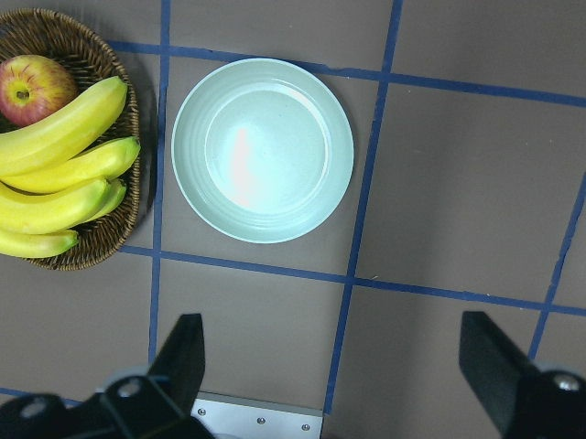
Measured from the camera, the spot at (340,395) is 22 inches away.
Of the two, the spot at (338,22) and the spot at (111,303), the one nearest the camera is the spot at (338,22).
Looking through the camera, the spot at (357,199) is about 19 inches away.
